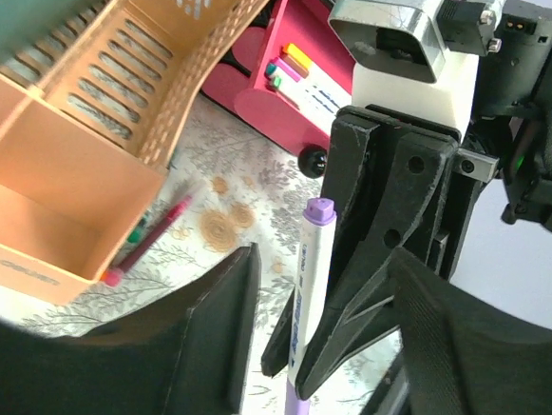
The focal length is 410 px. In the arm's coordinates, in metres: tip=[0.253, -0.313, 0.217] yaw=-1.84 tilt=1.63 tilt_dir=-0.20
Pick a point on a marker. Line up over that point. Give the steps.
Marker: at (316, 238)
Spot straight below the gripper: (76, 391)
Gap right in the image: about 0.000 m
Gap up in the image: about 0.007 m
Image right, in the arm's axes = (cos(yaw), sin(yaw)) = (cos(-1.84), sin(-1.84)) = (-0.266, -0.964)
Image up, in the arm's axes = (-sin(yaw), cos(yaw)) = (0.964, -0.266)
Move = gap right * image right + gap up * image up = 0.000 * (-0.266, -0.964) + 0.007 * (0.964, -0.266) = (0.007, -0.002) m
Goal = tip + move = (0.253, -0.313) + (0.007, -0.002) = (0.260, -0.315) m
Length of the move = sqrt(0.007^2 + (-0.002)^2) = 0.007 m
Lined up to begin with (within 0.02 m)? 0.007 < 0.02, so yes
